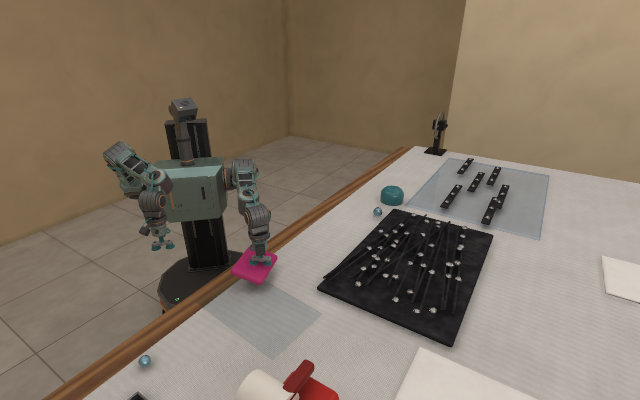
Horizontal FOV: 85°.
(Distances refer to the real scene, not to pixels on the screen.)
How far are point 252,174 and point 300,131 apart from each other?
429.0cm

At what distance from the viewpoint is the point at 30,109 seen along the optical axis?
2744mm

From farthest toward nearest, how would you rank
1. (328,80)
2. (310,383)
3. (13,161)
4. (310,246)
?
(328,80)
(13,161)
(310,246)
(310,383)

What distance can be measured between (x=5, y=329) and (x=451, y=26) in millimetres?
4575

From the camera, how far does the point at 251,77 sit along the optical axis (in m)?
4.644

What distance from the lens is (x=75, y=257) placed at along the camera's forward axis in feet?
8.749

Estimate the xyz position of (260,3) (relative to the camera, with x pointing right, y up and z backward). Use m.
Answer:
(-0.755, 2.494, -4.468)

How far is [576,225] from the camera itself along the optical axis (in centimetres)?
161.6

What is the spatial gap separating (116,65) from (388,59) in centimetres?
298.1

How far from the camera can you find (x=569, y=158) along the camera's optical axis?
2.957m

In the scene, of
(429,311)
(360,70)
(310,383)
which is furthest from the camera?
(360,70)

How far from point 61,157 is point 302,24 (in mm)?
3359

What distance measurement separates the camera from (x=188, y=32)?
3722 mm

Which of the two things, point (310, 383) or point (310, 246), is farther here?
point (310, 246)

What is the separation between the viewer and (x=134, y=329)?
203.3cm

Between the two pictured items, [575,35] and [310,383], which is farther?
[575,35]

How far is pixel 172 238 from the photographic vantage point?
2906 mm

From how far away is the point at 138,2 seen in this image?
127.07 inches

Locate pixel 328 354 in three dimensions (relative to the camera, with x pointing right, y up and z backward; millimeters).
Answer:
(24, -430, -980)

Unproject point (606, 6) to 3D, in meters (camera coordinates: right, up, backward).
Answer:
(2.033, 1.373, -2.497)

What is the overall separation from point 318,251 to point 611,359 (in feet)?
3.141

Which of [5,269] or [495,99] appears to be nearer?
[5,269]

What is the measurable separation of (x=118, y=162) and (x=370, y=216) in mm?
1083
